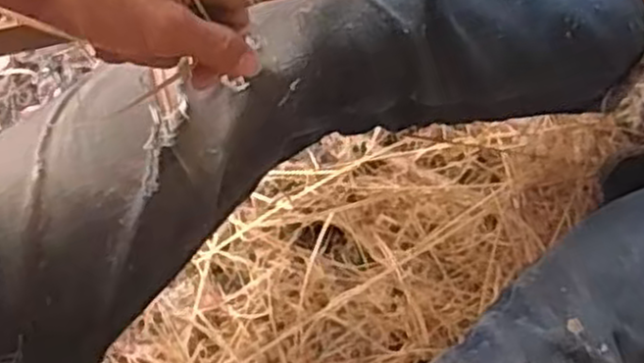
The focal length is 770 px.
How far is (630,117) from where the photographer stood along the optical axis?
837mm

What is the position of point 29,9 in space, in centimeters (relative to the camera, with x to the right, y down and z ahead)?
(-13.7, -8.0, 34.6)

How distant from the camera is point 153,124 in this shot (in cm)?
48.2

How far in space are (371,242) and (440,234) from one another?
6.9 centimetres

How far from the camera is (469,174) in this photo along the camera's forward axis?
0.805m

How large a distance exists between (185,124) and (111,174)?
0.057m

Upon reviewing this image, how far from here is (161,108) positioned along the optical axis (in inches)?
19.15

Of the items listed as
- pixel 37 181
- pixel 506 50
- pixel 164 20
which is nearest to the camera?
pixel 164 20

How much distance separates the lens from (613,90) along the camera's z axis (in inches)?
27.55

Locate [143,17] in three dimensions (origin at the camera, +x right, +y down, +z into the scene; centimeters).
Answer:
(-8.6, -7.9, 35.6)

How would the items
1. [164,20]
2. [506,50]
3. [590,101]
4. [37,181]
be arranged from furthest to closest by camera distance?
[590,101]
[506,50]
[37,181]
[164,20]

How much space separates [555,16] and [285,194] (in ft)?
1.031

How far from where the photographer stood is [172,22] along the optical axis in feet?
1.183

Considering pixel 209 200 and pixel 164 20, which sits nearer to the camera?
pixel 164 20

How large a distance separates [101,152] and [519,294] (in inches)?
13.19

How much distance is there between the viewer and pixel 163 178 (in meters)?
0.495

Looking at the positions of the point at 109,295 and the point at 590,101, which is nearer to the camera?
the point at 109,295

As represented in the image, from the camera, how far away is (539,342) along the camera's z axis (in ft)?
1.830

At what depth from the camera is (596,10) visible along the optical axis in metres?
0.640

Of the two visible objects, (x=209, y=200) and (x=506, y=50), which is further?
(x=506, y=50)

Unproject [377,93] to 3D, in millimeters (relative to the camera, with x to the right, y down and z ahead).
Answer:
(40, -64, 555)

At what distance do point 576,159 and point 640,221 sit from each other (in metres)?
0.153

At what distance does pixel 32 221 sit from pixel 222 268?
31.9cm
